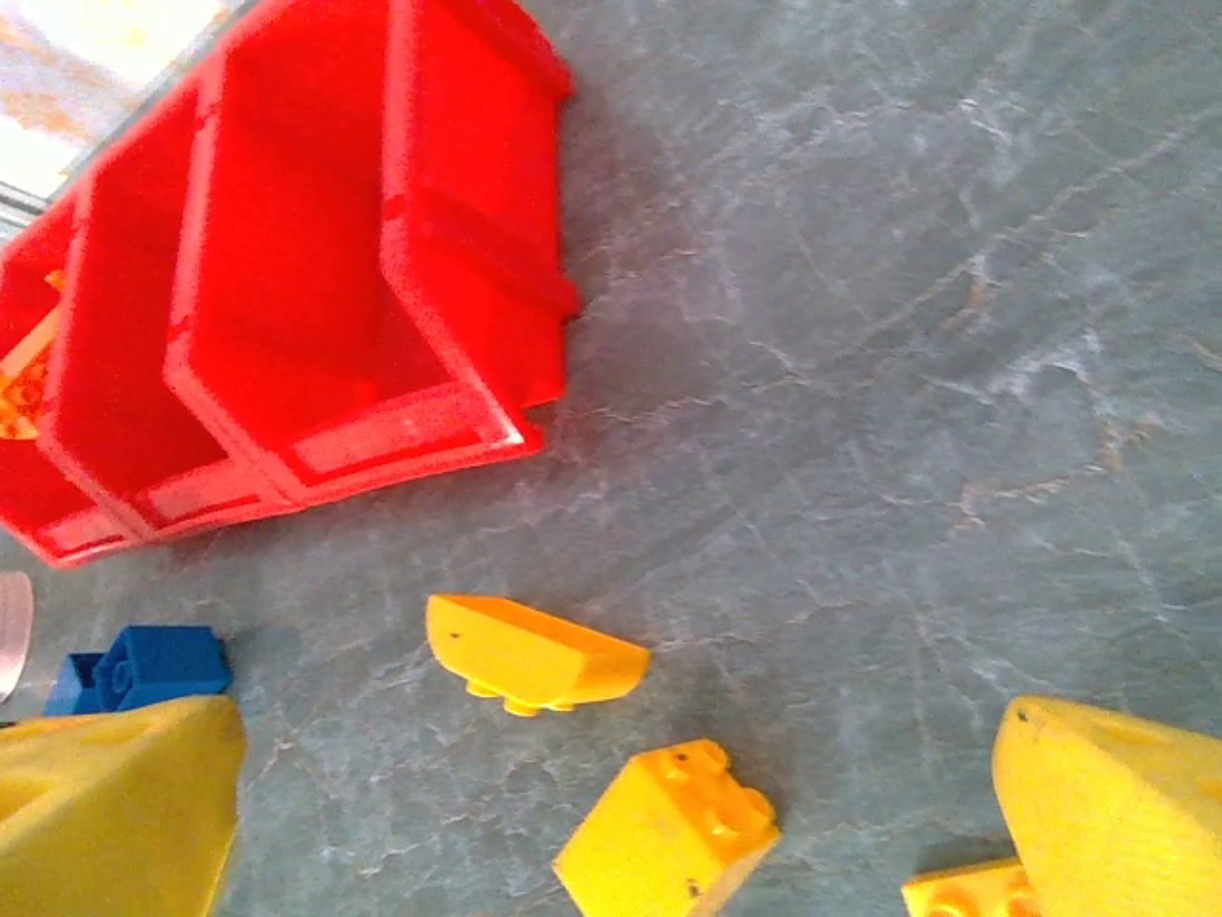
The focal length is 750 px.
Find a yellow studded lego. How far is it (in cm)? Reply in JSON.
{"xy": [527, 658], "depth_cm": 20.2}
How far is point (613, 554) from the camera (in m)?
0.23
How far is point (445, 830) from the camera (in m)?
0.25
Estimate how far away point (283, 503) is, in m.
0.29
